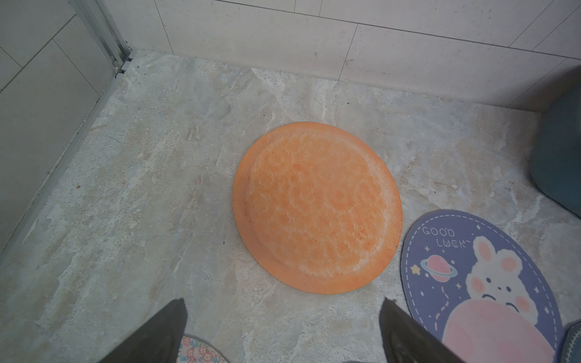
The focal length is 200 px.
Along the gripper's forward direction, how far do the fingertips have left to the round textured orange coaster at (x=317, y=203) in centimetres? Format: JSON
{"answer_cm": 15.0}
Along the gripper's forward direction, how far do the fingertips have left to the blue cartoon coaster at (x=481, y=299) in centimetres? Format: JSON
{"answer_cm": 8.3}
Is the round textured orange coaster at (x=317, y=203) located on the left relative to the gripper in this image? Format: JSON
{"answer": false}
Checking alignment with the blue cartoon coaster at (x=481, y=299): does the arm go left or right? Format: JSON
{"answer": "right"}
